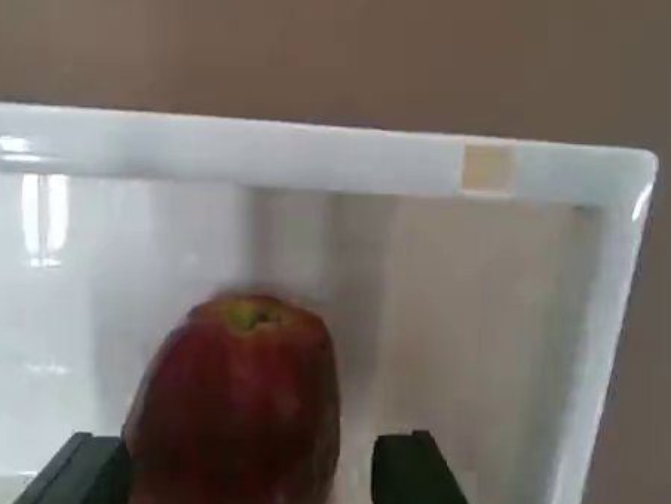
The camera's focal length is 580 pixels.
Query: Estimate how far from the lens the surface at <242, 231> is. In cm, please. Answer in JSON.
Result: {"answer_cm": 21.0}
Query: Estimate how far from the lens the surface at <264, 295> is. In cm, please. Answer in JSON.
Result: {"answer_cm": 21.6}
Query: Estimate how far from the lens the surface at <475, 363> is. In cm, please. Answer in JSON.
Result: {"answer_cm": 23.9}
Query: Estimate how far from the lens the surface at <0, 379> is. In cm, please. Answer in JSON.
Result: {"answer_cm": 20.2}
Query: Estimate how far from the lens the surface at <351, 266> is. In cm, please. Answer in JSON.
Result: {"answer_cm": 22.1}
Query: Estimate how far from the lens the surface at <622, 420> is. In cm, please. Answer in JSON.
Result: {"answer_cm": 26.7}
